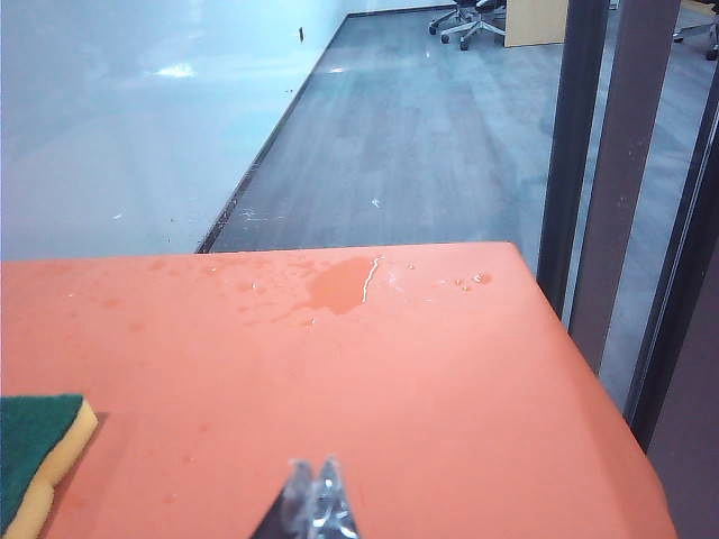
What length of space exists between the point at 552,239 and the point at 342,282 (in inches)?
10.25

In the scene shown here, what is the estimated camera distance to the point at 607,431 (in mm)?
301

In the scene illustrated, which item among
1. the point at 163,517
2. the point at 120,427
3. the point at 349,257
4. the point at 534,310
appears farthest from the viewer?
the point at 349,257

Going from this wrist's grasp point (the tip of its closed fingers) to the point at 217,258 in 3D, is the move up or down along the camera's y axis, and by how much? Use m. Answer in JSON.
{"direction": "up", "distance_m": 0.046}

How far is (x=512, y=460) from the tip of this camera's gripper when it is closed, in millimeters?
226

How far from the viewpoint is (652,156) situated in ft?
1.344

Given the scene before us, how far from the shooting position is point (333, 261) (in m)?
0.484

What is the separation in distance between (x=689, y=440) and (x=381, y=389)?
0.410 m

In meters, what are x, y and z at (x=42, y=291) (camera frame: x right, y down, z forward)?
(-0.303, 0.022, 0.480)

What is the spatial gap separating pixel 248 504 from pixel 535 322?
0.235 m

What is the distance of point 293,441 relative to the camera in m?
0.313

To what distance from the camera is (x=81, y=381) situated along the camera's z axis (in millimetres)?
375

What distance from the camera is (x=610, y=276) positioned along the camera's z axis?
17.90 inches

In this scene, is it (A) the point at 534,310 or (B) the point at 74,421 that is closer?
(B) the point at 74,421

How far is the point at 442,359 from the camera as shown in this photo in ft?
1.187

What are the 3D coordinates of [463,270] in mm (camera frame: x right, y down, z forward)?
(86, 2, 452)

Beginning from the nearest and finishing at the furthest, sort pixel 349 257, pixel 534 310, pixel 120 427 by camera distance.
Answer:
pixel 120 427 → pixel 534 310 → pixel 349 257

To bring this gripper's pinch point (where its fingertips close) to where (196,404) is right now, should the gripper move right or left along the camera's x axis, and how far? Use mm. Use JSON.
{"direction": "left", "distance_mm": 106}

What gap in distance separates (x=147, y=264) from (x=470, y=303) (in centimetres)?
31.5

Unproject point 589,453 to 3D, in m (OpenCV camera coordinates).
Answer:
(0.126, 0.104, 0.290)

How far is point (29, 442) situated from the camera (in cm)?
29.5

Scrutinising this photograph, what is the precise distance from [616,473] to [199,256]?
0.400 metres

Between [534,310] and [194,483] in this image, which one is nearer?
[194,483]

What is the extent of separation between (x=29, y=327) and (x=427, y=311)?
1.100 feet

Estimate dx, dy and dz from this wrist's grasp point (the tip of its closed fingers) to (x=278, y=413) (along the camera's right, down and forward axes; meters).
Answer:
(-0.048, 0.058, 0.238)

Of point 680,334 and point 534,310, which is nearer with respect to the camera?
point 534,310

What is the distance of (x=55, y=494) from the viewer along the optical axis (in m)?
0.296
